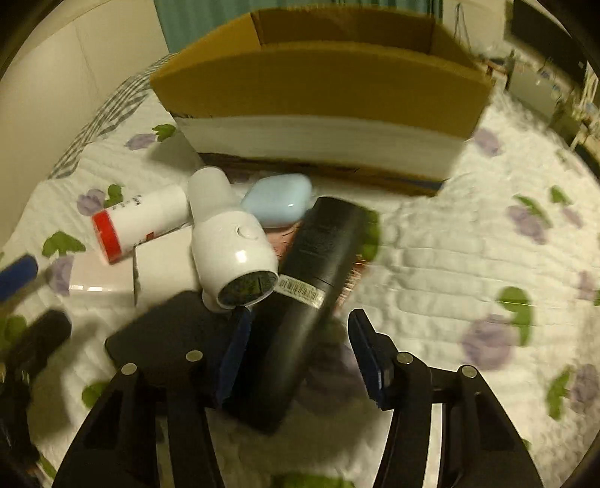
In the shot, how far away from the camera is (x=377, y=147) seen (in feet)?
0.402

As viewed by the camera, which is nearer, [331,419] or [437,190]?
[331,419]

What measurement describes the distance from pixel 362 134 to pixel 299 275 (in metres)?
0.087

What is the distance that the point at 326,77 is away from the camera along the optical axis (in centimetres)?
8.9

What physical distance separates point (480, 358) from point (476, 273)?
0.055m

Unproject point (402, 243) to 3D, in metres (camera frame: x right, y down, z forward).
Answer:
(0.068, -0.006, 0.143)

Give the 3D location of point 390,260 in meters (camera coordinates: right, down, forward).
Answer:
(0.058, 0.005, 0.140)

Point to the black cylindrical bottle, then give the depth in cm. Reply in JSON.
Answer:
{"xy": [300, 300], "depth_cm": 11.4}

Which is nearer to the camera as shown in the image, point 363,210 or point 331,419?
point 331,419

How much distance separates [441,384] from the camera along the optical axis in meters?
0.062

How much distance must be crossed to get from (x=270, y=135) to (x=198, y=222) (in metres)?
0.072

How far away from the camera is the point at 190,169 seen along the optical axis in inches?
7.44

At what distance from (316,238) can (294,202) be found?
33 mm

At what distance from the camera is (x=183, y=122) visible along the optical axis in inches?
5.48

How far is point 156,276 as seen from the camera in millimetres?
126

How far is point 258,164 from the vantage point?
0.558 feet

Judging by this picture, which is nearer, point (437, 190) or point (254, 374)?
point (254, 374)

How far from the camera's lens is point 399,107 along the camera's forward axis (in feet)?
0.306
